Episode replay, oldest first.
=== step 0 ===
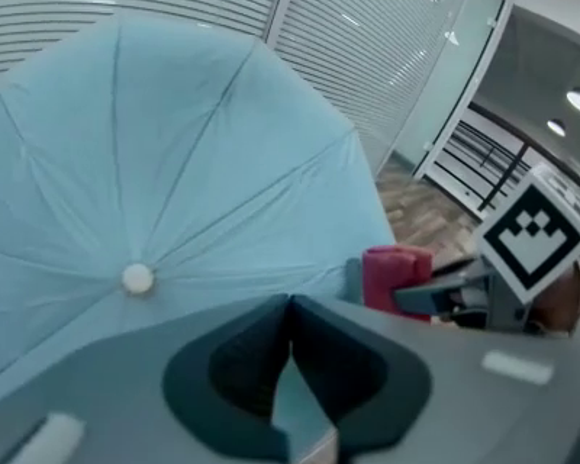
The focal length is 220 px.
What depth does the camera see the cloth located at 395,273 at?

8.9 inches

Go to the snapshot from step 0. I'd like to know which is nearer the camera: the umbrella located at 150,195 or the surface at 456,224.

The umbrella located at 150,195

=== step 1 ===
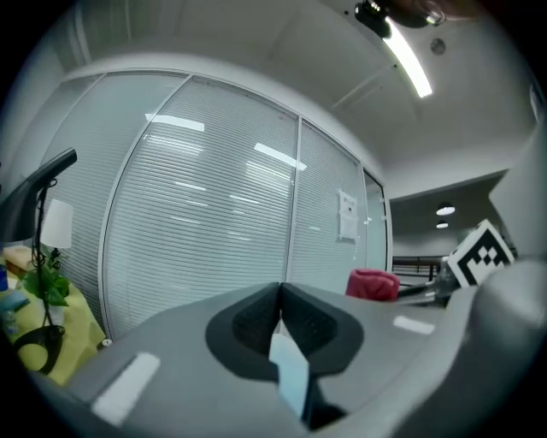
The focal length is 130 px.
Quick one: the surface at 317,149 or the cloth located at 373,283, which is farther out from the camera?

The surface at 317,149

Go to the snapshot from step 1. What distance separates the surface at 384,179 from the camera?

81.0 inches

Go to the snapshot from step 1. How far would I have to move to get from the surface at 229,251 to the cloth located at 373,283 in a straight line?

27.0 inches

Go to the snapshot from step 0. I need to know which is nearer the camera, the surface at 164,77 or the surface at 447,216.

The surface at 164,77

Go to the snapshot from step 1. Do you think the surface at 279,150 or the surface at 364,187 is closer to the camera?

The surface at 279,150

